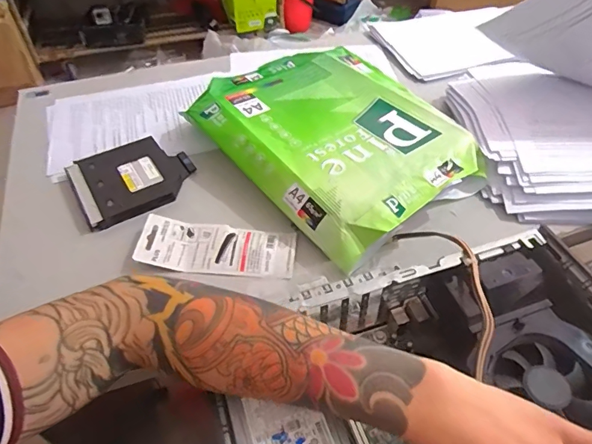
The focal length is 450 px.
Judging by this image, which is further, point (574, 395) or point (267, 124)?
point (267, 124)

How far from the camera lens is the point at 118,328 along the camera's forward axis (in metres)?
0.312

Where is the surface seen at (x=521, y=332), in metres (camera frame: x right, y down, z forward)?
(0.192, 0.094, 0.385)

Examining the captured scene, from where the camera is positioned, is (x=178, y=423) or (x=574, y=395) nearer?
(x=574, y=395)

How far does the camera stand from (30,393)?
27.9cm

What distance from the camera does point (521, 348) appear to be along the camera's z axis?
0.386m

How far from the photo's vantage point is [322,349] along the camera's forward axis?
11.88 inches

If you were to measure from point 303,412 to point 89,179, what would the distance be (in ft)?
1.533

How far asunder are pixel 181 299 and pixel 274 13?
2.528m

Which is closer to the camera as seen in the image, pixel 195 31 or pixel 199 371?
pixel 199 371

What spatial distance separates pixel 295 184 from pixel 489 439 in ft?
1.126

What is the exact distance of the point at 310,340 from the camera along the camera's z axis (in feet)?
1.000

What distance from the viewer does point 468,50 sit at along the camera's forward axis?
932 mm

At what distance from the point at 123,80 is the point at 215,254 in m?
0.528

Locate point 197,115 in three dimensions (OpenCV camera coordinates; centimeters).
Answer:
(-14.2, -15.4, 65.1)

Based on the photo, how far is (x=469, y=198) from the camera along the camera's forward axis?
59.9 centimetres

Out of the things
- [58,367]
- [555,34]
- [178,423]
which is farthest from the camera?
[178,423]

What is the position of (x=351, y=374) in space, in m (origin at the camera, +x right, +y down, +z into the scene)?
(0.036, 0.099, 0.293)

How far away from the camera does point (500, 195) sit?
587 mm

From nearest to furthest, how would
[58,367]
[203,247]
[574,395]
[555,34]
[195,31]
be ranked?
[58,367] < [574,395] < [203,247] < [555,34] < [195,31]

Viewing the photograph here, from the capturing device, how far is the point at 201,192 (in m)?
0.642

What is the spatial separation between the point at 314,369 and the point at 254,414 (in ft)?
0.214

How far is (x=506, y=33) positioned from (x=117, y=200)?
612 millimetres
